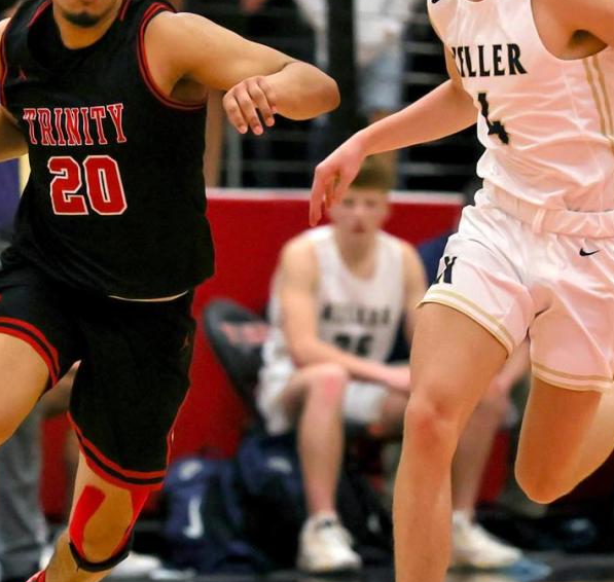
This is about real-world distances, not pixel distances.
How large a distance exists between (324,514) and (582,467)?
6066mm

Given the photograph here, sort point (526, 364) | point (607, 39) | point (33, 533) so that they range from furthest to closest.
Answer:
1. point (526, 364)
2. point (33, 533)
3. point (607, 39)

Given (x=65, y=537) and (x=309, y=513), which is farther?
(x=309, y=513)

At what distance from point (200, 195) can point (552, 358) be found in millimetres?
1021

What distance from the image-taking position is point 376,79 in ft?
65.4

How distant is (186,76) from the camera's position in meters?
10.2

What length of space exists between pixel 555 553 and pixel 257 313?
1911mm

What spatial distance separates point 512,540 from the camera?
19271mm

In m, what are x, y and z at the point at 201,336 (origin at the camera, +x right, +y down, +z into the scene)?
(-0.50, 0.22, 19.03)

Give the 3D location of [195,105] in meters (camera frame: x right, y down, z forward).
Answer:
(-0.29, -0.48, 10.29)

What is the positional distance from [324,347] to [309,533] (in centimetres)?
109

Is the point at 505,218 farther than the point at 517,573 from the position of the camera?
No

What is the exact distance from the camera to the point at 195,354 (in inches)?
737

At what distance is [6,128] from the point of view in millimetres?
10764

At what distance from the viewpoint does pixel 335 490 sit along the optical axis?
697 inches

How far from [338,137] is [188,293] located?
8.93 meters

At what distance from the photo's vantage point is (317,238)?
18124 mm

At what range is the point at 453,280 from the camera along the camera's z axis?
391 inches

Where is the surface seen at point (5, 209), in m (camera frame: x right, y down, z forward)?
(-1.15, -0.31, 15.25)

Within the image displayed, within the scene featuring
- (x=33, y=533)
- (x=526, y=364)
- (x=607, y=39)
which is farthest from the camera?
(x=526, y=364)

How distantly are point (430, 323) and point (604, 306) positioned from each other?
2.05 feet

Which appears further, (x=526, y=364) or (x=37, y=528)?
(x=526, y=364)

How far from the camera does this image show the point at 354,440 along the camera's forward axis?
1796 cm
